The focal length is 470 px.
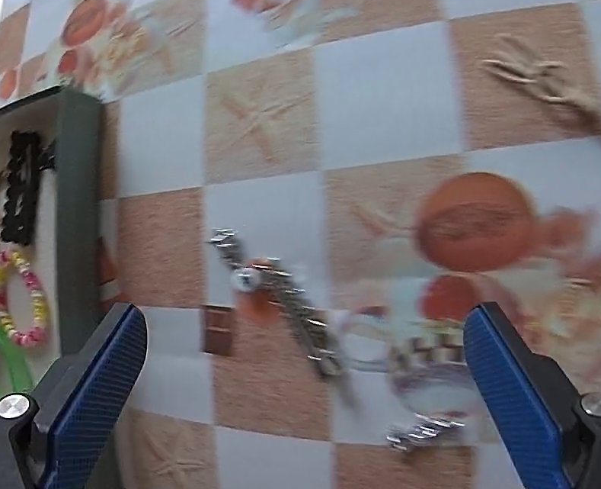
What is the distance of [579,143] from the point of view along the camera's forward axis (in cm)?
16.7

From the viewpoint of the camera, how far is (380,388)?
0.657 ft

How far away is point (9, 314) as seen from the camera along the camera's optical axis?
305 mm

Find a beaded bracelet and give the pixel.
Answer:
[20, 297]

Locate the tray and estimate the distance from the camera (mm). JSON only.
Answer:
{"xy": [78, 199], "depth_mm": 256}

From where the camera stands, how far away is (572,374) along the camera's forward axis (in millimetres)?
167

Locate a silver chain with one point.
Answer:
(292,306)

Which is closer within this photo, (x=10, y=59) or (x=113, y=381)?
(x=113, y=381)

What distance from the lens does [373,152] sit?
0.204 m

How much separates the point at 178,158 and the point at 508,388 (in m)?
0.209

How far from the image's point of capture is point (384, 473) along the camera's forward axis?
198 mm

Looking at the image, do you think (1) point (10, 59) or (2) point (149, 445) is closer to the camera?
(2) point (149, 445)

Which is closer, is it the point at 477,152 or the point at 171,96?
the point at 477,152

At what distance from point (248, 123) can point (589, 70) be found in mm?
166

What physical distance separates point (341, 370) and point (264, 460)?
67 millimetres

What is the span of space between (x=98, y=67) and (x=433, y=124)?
22.4 cm

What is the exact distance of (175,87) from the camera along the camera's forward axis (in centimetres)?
25.1

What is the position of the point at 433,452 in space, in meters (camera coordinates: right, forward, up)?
(0.058, 0.189, -0.094)

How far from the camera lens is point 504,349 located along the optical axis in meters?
0.093

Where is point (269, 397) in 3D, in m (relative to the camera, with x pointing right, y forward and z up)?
(-0.015, 0.222, -0.076)
